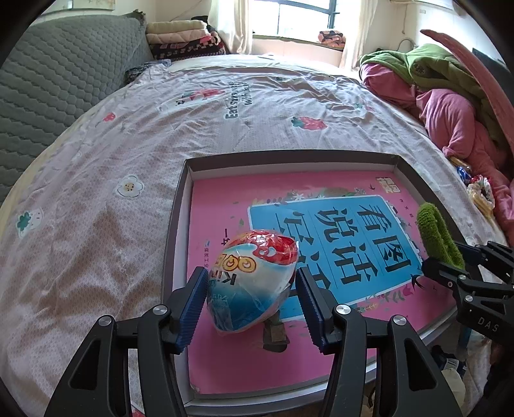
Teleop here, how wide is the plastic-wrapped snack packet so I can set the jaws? 42 millimetres.
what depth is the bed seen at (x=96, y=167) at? 223 millimetres.
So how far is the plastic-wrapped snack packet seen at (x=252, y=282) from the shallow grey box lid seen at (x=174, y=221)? 89 millimetres.
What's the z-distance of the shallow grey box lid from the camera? 153 millimetres.
